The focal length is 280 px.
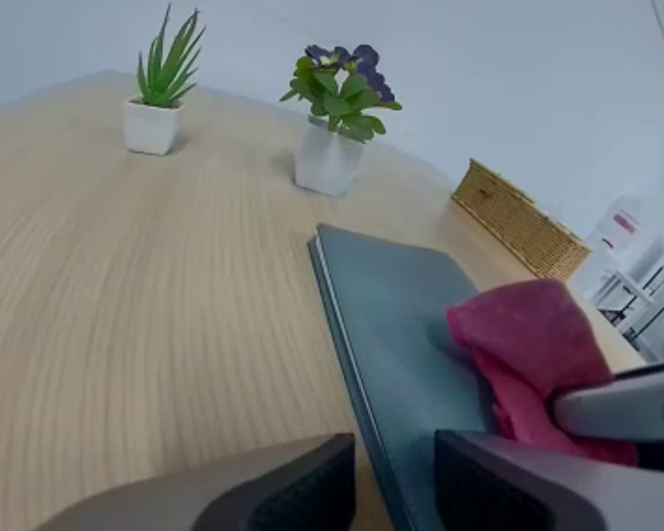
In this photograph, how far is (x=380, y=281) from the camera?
0.639 ft

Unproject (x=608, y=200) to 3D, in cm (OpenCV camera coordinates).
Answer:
(182.8, -49.2, 132.9)

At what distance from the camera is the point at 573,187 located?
120.4cm

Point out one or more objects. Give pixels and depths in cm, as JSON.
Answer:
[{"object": "notebook", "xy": [391, 318], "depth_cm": 16.8}, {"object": "cloth", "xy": [528, 344], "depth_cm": 12.6}]

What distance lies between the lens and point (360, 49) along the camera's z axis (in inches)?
10.09

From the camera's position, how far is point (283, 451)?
3.12 inches

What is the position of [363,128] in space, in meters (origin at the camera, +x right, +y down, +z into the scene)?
(0.027, -0.133, 0.258)

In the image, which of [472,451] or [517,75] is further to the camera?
[517,75]

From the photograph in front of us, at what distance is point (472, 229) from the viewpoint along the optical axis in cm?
45.0

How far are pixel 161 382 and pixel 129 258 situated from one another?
82mm

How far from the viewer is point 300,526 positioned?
0.058 metres

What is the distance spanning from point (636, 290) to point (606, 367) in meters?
3.266

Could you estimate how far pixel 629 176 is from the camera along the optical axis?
1.241 metres

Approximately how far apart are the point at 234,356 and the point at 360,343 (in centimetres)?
6.3

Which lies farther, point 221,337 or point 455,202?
point 455,202

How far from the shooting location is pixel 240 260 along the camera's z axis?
0.184 m

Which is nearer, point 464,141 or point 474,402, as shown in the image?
point 474,402

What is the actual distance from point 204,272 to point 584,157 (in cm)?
177.2
